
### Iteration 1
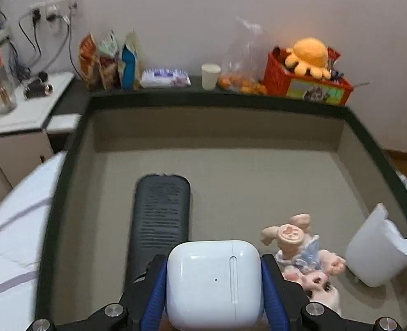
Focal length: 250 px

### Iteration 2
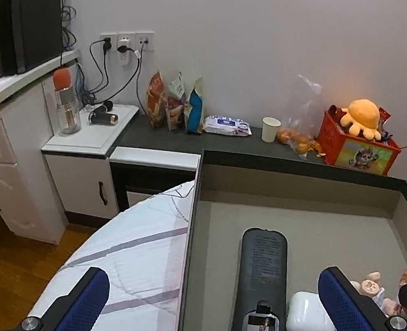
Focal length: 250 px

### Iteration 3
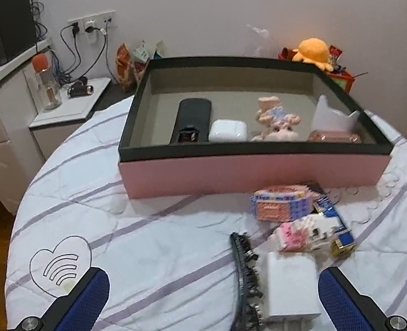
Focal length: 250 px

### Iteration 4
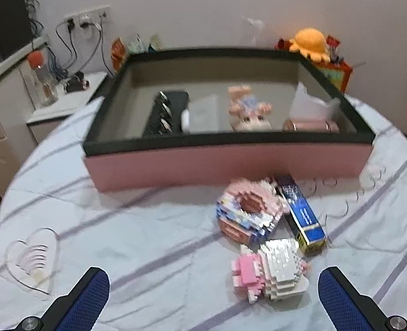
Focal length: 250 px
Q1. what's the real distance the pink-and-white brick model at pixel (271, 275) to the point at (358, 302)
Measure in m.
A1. Roughly 0.090 m

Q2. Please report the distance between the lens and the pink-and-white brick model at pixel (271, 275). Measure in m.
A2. Roughly 0.154 m

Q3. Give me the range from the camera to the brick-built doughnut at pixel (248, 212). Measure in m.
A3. Roughly 0.206 m

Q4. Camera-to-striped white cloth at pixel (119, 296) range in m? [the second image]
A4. Roughly 0.186 m

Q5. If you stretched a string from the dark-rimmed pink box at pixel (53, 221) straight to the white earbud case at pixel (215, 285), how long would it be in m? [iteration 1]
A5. Roughly 0.104 m

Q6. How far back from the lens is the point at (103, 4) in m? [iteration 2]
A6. Roughly 0.871 m

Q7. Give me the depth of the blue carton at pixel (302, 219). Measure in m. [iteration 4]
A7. Roughly 0.194 m

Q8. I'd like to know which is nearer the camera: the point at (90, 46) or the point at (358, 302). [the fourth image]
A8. The point at (358, 302)

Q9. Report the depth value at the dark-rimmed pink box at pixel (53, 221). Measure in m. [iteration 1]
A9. Roughly 0.132 m

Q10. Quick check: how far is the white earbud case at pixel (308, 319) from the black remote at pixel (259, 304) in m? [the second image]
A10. Roughly 0.043 m

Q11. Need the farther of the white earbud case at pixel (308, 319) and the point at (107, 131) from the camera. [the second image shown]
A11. The point at (107, 131)

